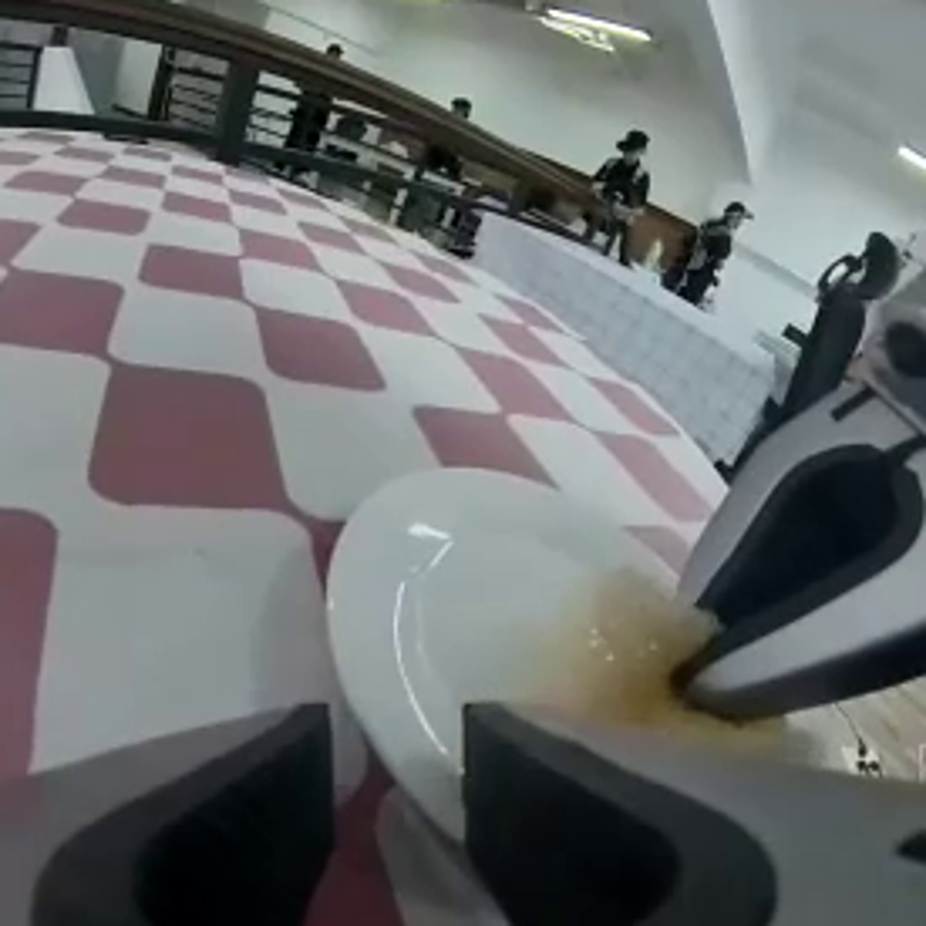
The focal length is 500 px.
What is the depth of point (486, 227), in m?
1.502
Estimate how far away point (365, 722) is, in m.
0.106
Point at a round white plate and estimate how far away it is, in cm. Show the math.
Position in the image: (452, 574)
Opposite edges: (348, 526), (532, 678)
Span in pixels = √((532 − 348)² + (678 − 526)²) = 239 px
True span ≈ 7.1 cm
Depth = focal length × true span ÷ span in pixels = 500 × 7.1 ÷ 239 = 14.9 cm
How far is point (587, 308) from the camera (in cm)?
135.6
